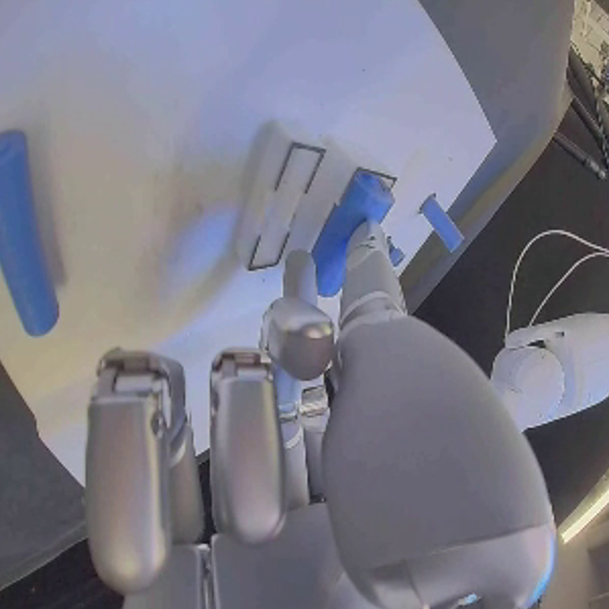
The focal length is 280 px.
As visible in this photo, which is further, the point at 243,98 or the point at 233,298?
the point at 233,298

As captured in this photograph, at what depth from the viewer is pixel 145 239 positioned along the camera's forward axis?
0.316 ft

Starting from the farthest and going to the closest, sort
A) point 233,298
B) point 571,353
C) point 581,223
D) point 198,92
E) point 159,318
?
point 581,223 > point 571,353 > point 233,298 > point 159,318 > point 198,92

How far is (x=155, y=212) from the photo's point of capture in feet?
0.304

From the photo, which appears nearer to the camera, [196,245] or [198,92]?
[198,92]

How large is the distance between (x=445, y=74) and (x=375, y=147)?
0.196ft

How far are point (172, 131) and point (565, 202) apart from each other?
0.790 metres

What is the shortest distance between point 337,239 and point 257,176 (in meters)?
0.046

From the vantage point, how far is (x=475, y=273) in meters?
0.655

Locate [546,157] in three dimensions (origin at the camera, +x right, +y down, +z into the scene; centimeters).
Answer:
(58.4, -31.8, 47.8)

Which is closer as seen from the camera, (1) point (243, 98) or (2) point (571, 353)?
(1) point (243, 98)

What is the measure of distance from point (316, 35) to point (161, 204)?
73mm

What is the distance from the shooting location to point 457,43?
11.7 cm

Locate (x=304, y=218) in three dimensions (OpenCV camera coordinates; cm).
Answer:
(0.0, -3.3, 13.1)

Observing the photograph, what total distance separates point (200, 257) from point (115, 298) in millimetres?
40

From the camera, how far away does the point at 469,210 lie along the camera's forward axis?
38.7 cm

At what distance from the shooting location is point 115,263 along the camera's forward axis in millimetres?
93

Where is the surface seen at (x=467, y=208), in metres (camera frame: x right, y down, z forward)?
(0.245, -0.125, 0.366)

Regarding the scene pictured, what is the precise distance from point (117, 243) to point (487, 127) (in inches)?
11.70

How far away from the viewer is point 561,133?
0.442 meters

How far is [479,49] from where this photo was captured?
0.129 m

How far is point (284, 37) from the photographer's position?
78 mm

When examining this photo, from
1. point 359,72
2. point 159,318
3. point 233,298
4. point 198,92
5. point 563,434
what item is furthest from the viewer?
point 563,434
